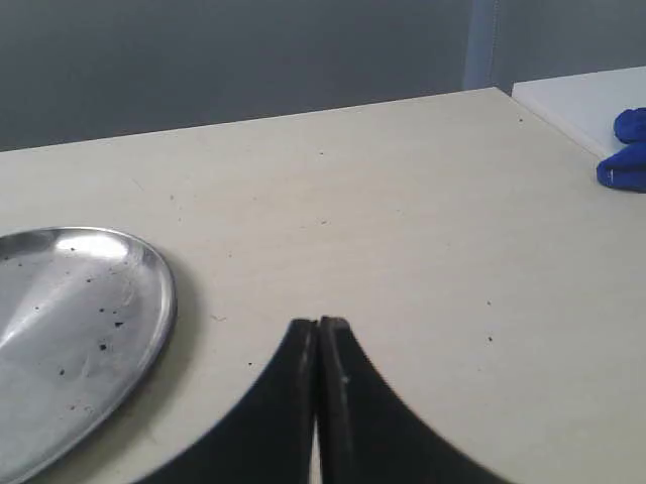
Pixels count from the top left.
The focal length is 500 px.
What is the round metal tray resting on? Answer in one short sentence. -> The metal tray is resting on the light wooden table.
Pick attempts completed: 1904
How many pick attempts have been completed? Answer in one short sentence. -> 1904 pick attempts have been completed.
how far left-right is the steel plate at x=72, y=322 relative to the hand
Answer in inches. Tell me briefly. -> Should be 7.2 inches to the left.
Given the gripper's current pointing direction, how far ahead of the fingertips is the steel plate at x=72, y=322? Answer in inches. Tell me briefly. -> 8.8 inches or so.
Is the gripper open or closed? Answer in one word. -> Closed
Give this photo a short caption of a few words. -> Gripper above a light wooden table
